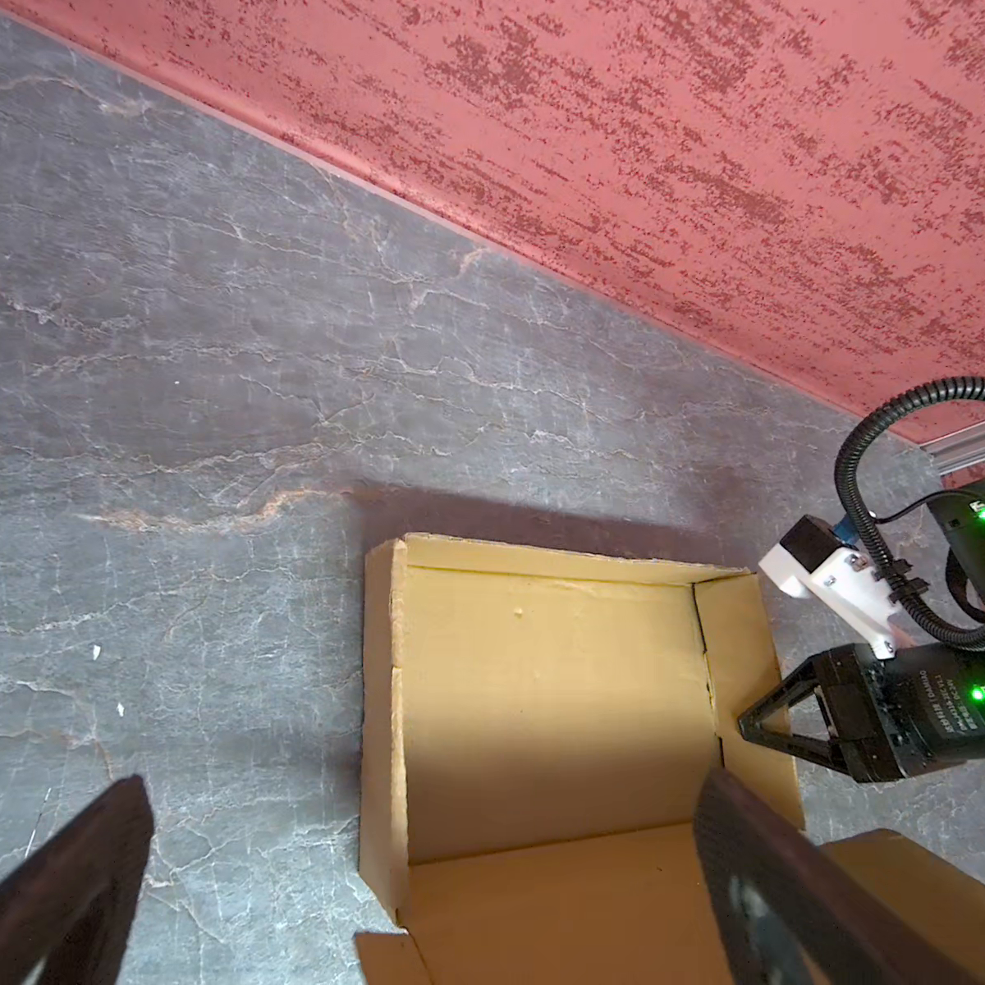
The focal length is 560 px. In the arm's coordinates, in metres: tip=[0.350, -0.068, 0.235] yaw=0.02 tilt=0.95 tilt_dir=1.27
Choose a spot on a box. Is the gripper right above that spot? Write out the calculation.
Box: at (544, 707)
Going straight down, the gripper lands at: (235, 774)
Offset right in the image ≈ 0.191 m
Offset up in the image ≈ 0.035 m
Image right, in the arm's axes = (cos(yaw), sin(yaw)) = (cos(0.02), sin(0.02)) = (1.000, 0.020)
Image up, in the arm's axes = (-sin(yaw), cos(yaw)) = (-0.020, 1.000)
Move = offset right × image right + offset up × image up = 0.191 × (1.000, 0.020) + 0.035 × (-0.020, 1.000) = (0.190, 0.039) m
New position = tip + move = (0.350, -0.068) + (0.190, 0.039) = (0.540, -0.029) m
Length of the move = √(0.190² + 0.039²) = 0.194 m
Lined up (within 0.02 m)? 0.194 ≥ 0.02, so no
